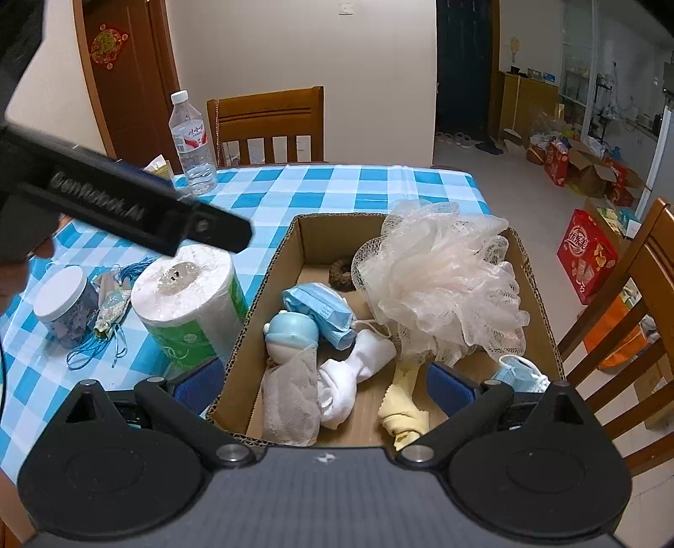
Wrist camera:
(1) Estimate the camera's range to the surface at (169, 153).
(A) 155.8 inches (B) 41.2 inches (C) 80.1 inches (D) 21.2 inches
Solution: (C)
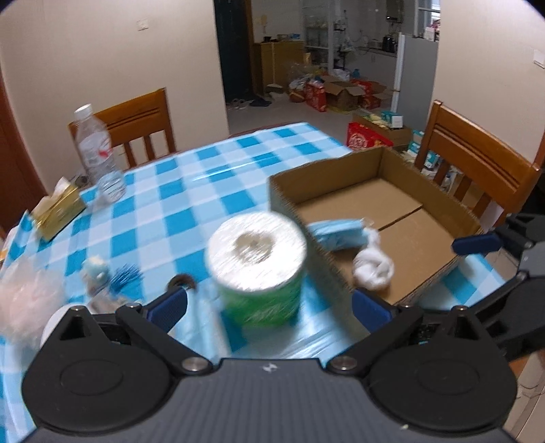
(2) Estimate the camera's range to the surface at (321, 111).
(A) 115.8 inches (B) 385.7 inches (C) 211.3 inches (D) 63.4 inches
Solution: (A)
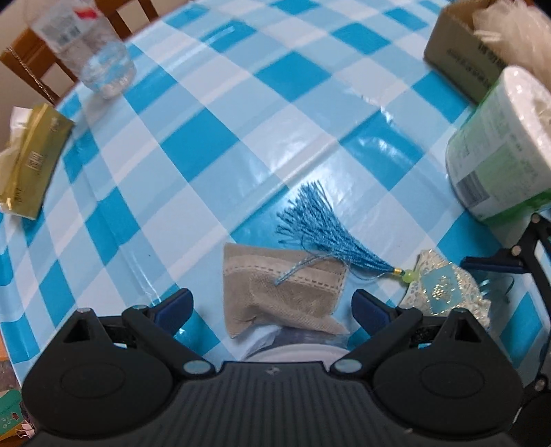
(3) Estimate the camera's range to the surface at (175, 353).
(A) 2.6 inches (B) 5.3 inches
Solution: (A)
